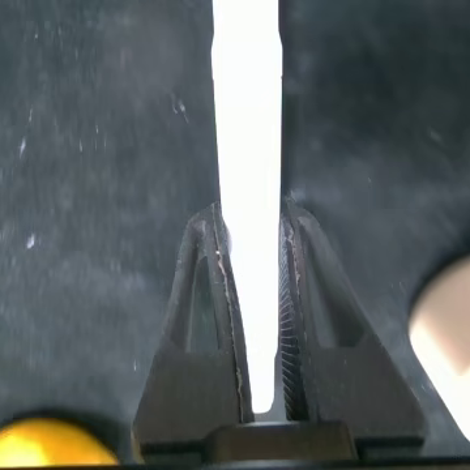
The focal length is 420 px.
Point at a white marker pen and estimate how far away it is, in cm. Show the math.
Position in the image: (246, 156)
Edge pixels: (221, 206), (278, 206)
Apparent size = 278 − 221 = 57 px
Actual size ≈ 1.4 cm
Depth = focal length × actual size ÷ apparent size = 420 × 1.4 ÷ 57 = 10.3 cm
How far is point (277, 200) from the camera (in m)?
0.106
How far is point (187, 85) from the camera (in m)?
0.107
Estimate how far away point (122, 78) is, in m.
0.105
